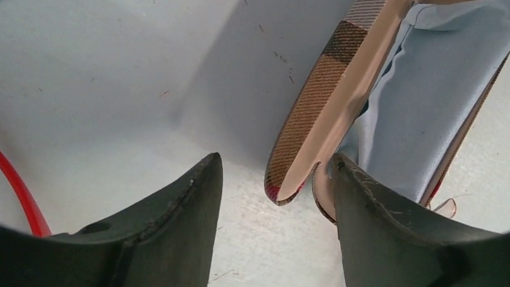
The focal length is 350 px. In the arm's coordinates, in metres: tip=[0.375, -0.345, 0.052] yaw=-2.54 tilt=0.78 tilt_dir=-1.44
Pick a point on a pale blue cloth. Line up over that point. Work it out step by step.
Pale blue cloth: at (457, 37)
Going straight down, the gripper lands at: (276, 159)
Gap right in the image ≈ 0.117 m
Gap up in the image ≈ 0.053 m
Image right, in the arm's axes = (cos(yaw), sin(yaw)) = (cos(-2.54), sin(-2.54)) = (-0.824, -0.566)
Image up, in the arm's axes = (-sin(yaw), cos(yaw)) = (0.566, -0.824)
Move = gap right · image right + gap up · image up = 0.117 · (-0.824, -0.566) + 0.053 · (0.566, -0.824) = (-0.066, -0.110) m
Goal = tip + move = (0.375, -0.345) + (-0.066, -0.110) = (0.309, -0.455) m
Distance to move = √((-0.066)² + (-0.110)²) = 0.128 m
Lined up before the move (within 0.02 m)? 0.128 ≥ 0.02, so no
